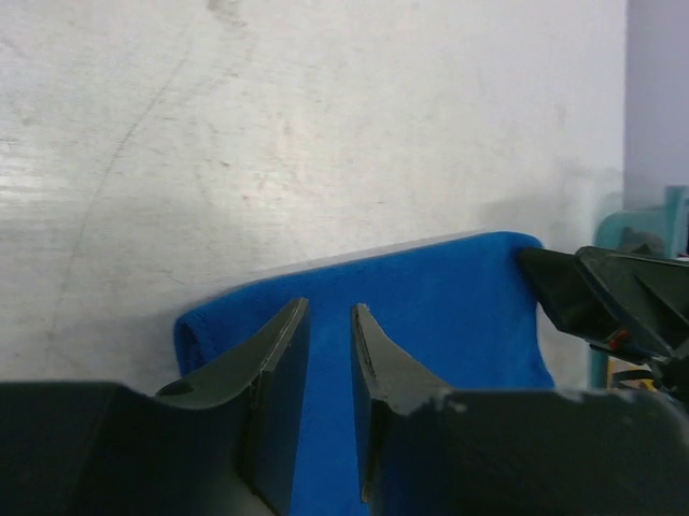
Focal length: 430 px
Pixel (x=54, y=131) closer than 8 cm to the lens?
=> no
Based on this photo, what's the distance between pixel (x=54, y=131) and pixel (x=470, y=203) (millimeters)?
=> My estimate is 265 mm.
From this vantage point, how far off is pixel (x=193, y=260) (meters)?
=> Maybe 0.175 m.
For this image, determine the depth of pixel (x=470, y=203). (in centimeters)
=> About 32.0 cm.
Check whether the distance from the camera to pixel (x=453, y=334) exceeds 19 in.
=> no
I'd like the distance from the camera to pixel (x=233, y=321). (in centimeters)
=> Roughly 17.5 cm from the viewpoint.
